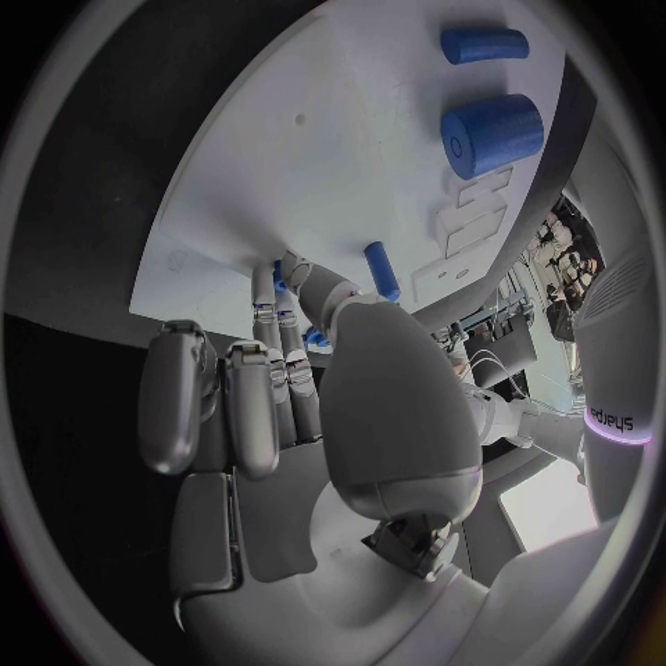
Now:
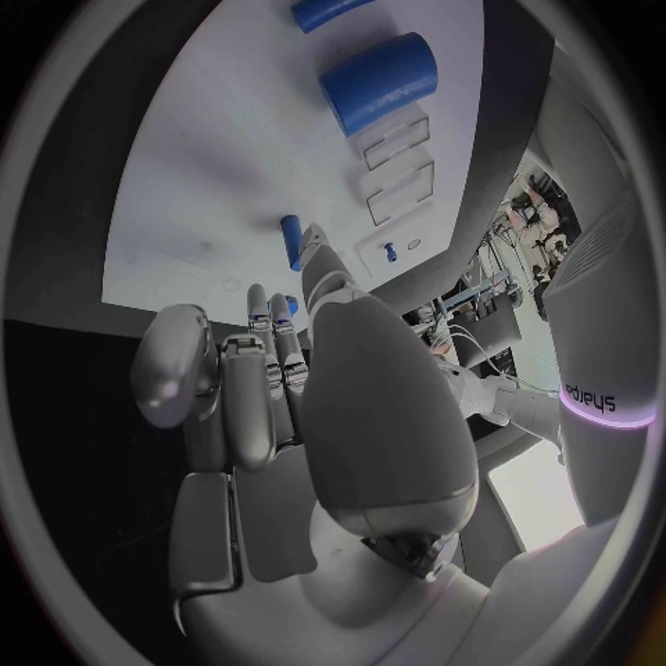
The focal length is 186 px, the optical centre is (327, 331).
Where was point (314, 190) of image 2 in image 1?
[400, 218]
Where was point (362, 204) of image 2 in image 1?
[435, 237]
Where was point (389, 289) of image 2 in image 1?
[425, 312]
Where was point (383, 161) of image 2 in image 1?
[469, 201]
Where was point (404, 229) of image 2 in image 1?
[459, 260]
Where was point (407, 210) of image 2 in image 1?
[465, 243]
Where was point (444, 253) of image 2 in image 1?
[480, 280]
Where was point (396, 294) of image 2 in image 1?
[428, 318]
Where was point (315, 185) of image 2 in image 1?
[403, 213]
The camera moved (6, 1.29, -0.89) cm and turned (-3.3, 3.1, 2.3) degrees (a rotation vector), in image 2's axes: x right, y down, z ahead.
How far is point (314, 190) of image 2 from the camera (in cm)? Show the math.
Same point in image 1: (400, 218)
Lens distortion: too large to triangulate
Estimated depth ≈ 14.2 cm
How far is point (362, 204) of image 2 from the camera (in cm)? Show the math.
Same point in image 1: (435, 237)
Lens distortion: too large to triangulate
Estimated depth ≈ 17.1 cm
